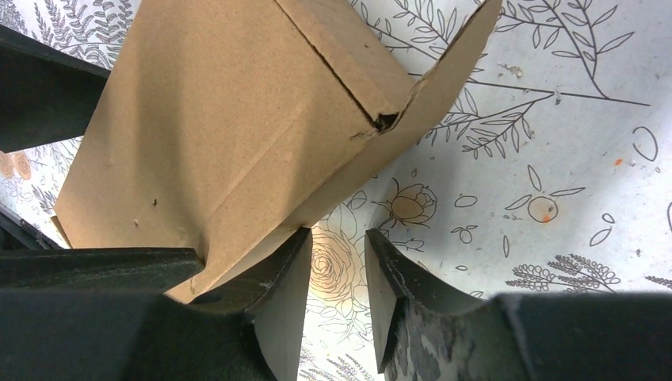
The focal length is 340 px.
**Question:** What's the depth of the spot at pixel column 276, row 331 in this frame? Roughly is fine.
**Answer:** 3 inches.

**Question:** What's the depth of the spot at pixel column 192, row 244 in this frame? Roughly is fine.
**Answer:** 5 inches.

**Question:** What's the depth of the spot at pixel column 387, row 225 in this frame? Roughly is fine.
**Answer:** 6 inches.

